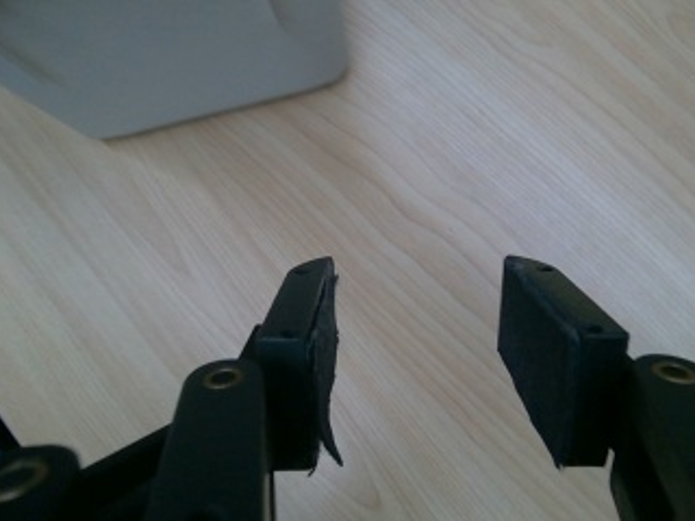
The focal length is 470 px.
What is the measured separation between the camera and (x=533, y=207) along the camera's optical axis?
0.788ft

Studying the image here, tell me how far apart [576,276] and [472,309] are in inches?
2.18

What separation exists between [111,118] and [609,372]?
258mm

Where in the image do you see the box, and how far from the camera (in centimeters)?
(137, 55), 20.5 centimeters

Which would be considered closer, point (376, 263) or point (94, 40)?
point (94, 40)

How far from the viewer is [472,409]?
0.23m

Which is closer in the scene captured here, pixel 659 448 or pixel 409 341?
pixel 659 448

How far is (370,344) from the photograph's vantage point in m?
0.24

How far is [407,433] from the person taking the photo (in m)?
0.23

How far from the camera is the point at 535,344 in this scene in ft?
0.28

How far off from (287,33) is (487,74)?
0.11 metres

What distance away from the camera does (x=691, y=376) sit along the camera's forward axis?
0.06 m

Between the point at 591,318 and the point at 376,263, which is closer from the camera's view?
the point at 591,318

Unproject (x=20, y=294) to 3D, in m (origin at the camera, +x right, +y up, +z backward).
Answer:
(-0.178, -0.018, -0.269)

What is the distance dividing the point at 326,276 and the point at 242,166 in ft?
0.60

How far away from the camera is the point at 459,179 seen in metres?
0.25

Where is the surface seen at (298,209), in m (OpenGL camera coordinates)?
(-0.026, 0.027, -0.257)

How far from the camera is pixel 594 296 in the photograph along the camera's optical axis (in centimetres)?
22.8
